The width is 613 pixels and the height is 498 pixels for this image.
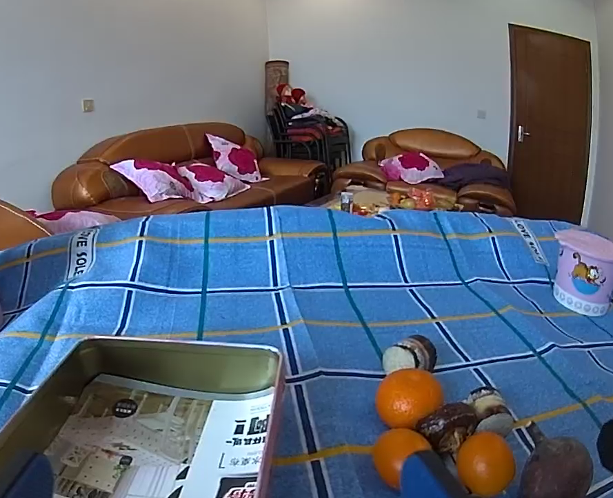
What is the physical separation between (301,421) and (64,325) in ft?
0.84

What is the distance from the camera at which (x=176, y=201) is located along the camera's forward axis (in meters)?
2.21

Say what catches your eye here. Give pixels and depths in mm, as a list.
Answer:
- open pink tin (162, 483): 203 mm

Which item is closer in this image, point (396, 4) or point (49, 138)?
point (49, 138)

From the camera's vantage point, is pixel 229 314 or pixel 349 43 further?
pixel 349 43

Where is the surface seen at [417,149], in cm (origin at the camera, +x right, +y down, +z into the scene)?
(106.0, -95.9, 383.1)

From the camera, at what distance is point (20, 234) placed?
967mm

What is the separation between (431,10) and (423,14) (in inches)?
4.12

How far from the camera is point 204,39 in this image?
3.47 m

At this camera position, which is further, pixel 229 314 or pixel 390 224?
pixel 390 224

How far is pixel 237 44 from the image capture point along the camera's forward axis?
3945 millimetres

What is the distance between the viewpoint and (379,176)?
136.45 inches

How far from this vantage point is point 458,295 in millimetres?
467

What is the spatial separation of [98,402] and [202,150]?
3.09 meters

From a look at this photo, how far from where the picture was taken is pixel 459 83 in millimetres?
3874

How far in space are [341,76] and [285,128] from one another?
0.92 metres

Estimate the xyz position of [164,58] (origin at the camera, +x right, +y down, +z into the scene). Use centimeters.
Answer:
(-105.4, -159.6, 305.9)

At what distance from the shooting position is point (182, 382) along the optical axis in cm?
28.3
